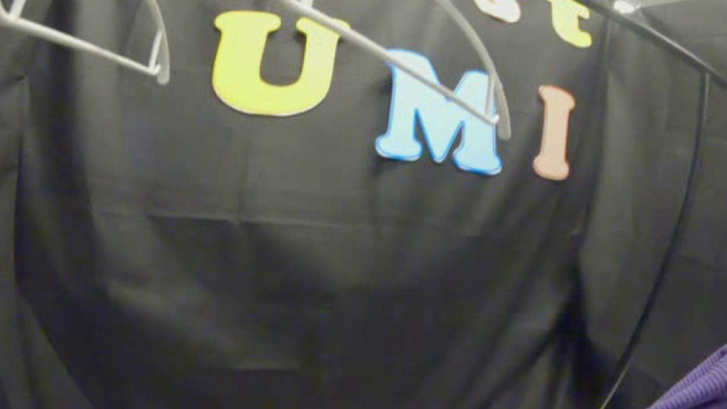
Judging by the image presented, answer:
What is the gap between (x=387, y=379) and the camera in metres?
1.014

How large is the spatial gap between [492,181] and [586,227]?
16.58 inches

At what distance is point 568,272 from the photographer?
1.218 metres

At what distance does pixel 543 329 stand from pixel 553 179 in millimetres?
562

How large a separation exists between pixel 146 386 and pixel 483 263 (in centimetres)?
96.7

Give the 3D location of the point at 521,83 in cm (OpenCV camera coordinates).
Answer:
(46.0, -40.8, 109.8)

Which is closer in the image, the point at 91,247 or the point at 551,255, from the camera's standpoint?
the point at 91,247

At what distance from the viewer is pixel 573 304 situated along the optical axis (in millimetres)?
1209

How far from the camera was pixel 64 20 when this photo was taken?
2.409 feet

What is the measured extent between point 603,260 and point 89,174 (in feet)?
4.711

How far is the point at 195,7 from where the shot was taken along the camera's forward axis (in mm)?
879

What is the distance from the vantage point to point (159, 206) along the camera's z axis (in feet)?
2.738

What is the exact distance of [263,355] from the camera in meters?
0.894

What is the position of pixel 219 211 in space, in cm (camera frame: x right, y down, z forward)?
(-31.8, 1.3, 87.2)

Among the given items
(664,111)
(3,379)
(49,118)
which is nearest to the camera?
(3,379)

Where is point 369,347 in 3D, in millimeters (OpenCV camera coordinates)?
(17, 407, 981)

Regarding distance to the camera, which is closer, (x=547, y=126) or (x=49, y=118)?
(x=49, y=118)

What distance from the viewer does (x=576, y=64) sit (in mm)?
1154

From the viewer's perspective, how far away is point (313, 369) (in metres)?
0.930

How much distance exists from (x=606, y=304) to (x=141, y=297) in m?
1.289

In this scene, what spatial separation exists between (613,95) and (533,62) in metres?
0.333

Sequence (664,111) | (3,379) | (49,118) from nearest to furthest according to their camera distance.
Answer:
(3,379)
(49,118)
(664,111)

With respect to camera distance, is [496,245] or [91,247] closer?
[91,247]
